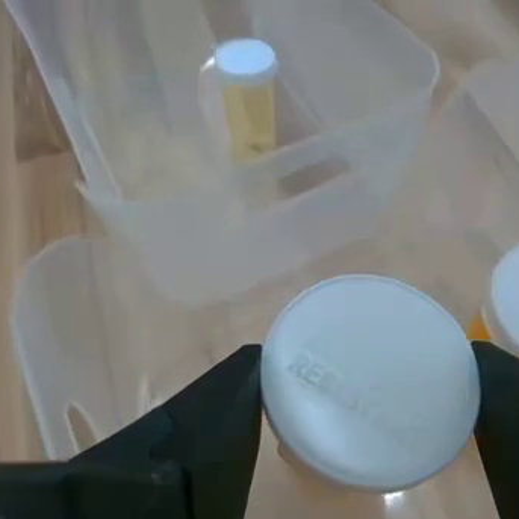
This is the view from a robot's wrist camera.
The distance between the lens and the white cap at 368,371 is 3.9 inches.
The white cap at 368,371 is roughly 1.7 inches across.
